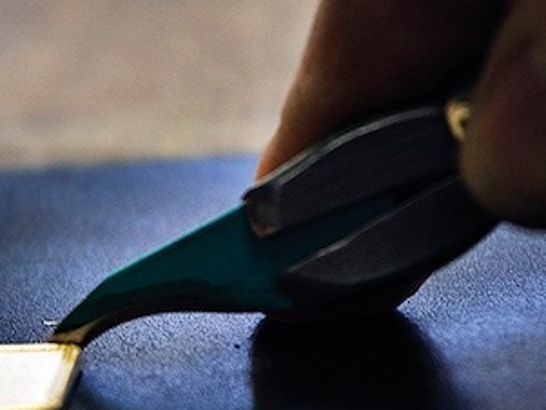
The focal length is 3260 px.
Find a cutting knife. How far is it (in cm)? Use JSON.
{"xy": [312, 234], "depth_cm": 48.3}
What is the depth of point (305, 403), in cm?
48.6
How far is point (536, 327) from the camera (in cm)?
50.6
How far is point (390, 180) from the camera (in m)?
0.476
